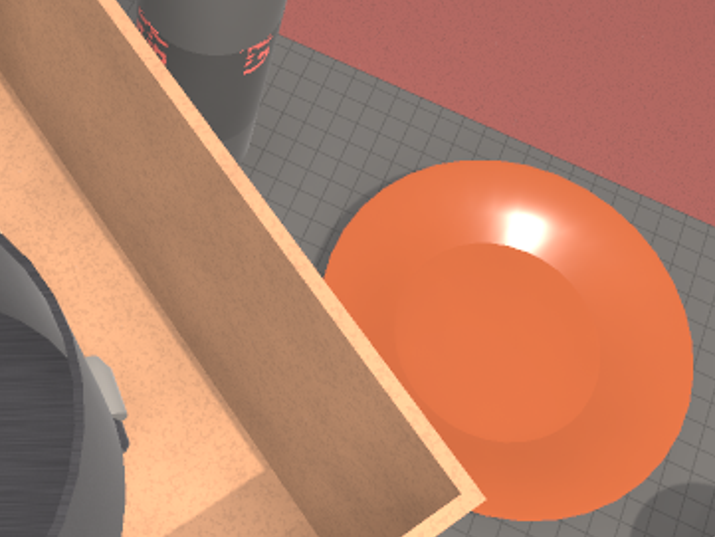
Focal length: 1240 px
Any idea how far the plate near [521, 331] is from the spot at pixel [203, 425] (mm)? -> 153
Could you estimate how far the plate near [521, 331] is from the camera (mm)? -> 583
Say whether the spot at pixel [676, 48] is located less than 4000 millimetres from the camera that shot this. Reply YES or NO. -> YES.
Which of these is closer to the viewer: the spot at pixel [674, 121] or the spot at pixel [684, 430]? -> spot at pixel [684, 430]
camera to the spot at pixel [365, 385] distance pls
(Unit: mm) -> 393
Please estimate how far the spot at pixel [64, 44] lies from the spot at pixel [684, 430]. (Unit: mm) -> 324
